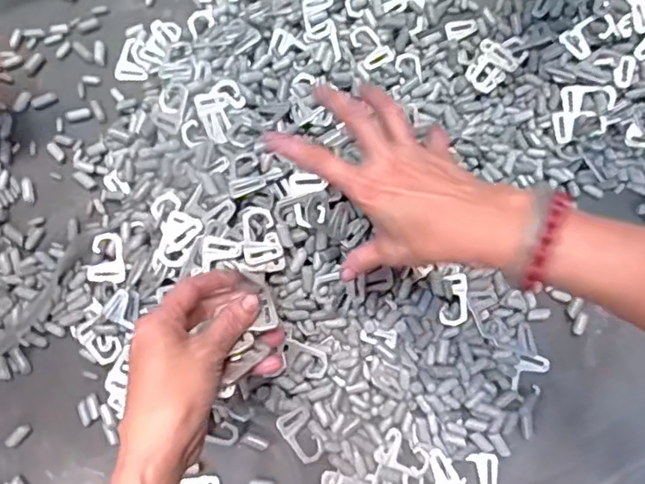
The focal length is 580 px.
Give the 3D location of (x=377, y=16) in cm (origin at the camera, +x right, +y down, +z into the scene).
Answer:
(5.1, -20.8, 53.0)

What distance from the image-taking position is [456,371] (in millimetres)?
477

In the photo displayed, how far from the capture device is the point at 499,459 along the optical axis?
0.480 metres

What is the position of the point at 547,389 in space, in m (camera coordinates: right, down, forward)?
(0.191, 0.125, 0.494)

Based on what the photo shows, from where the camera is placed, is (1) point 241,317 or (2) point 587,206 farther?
(2) point 587,206

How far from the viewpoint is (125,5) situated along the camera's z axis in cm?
54.4

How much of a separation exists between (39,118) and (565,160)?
0.473 m

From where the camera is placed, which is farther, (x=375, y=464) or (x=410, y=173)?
(x=375, y=464)

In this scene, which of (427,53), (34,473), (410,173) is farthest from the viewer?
(427,53)

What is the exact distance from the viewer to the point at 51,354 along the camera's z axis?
1.615ft

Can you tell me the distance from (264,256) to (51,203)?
0.677 feet

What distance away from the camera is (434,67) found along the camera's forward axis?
1.757ft

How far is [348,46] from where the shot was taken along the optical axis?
0.528 m

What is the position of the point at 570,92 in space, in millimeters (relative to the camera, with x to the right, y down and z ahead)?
(221, -134, 514)

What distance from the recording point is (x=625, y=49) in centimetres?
50.7

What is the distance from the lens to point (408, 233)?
354 mm

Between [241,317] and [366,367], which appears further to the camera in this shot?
[366,367]

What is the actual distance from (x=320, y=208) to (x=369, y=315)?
0.333 ft

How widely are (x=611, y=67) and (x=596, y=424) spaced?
304 millimetres

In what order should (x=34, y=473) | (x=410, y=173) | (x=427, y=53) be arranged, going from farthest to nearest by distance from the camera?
(x=427, y=53) → (x=34, y=473) → (x=410, y=173)

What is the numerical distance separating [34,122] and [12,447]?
11.02 inches

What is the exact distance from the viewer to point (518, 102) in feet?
1.737

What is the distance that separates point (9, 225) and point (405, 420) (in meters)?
0.376
